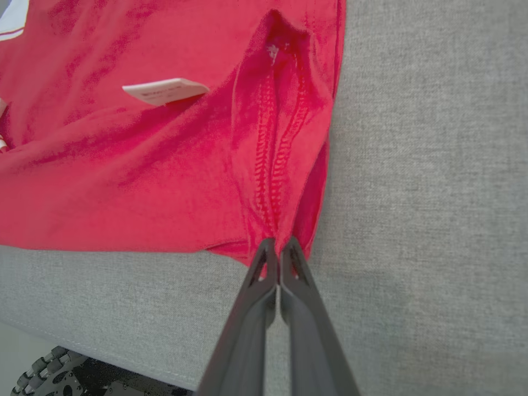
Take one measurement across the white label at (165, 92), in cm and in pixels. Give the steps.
Physical size ≈ 4.3 cm
Edges: (133, 97), (206, 86)
Apparent size = sqrt((206 - 133)^2 + (97 - 86)^2) = 74 px
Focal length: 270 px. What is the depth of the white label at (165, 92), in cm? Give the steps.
Distance from the camera = focal length * physical size / apparent size = 270 * 4.3 / 74 = 15.7 cm
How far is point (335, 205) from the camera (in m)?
0.125
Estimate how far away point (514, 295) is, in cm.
10.0
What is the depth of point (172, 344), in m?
0.151
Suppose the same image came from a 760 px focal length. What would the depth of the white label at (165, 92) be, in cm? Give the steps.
Distance from the camera = focal length * physical size / apparent size = 760 * 4.3 / 74 = 44.2 cm
